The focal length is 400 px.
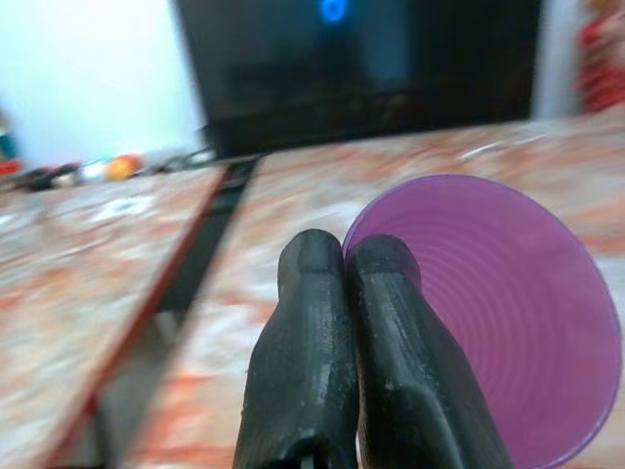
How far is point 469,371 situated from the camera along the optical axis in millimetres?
64

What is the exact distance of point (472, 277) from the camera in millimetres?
135

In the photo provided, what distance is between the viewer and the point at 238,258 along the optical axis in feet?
1.47

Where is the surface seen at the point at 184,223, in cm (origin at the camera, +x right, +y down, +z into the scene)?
(-19.4, -1.3, 58.3)

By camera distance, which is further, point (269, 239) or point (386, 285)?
point (269, 239)

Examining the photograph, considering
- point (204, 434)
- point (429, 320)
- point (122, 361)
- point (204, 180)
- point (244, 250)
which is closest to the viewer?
point (429, 320)

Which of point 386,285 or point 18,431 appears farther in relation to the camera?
point 18,431

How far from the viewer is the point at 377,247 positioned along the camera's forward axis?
9.3 cm

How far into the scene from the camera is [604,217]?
0.44 m

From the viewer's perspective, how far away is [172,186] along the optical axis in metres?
0.78

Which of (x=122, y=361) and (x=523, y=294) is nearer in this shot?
(x=523, y=294)

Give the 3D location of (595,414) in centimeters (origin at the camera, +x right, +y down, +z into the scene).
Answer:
(6.8, 4.4, 9.3)

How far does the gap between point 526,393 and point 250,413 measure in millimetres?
91

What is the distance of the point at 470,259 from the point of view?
134mm

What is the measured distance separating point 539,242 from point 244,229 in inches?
16.65

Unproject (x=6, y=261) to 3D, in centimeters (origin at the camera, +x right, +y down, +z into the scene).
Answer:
(-42.2, 4.1, 53.2)

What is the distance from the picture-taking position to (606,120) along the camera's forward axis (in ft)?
2.76

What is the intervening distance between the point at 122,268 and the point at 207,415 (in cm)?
28.2

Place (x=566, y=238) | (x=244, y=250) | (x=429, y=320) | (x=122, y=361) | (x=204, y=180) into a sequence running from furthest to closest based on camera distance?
(x=204, y=180), (x=244, y=250), (x=122, y=361), (x=566, y=238), (x=429, y=320)

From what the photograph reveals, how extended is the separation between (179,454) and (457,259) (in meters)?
0.21

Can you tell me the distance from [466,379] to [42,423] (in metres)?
0.33

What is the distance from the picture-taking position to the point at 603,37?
3.614 ft

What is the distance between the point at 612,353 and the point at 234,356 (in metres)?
0.26
